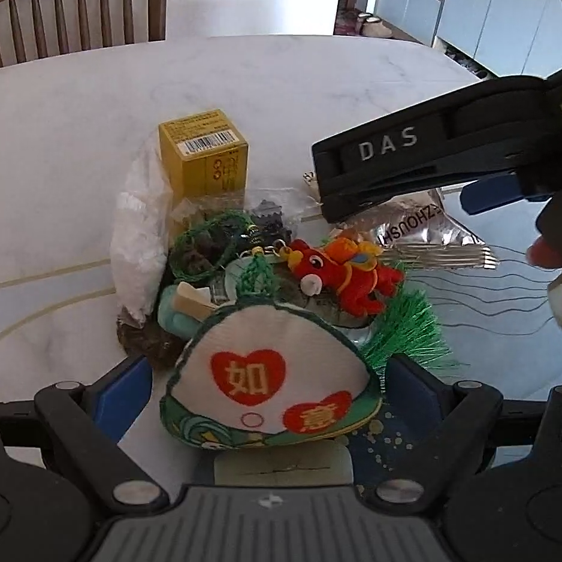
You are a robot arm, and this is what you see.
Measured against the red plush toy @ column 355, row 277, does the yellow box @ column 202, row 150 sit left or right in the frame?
Left.
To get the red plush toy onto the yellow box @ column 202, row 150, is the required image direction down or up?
Up.
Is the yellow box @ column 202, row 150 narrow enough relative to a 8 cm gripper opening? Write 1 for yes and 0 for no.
1
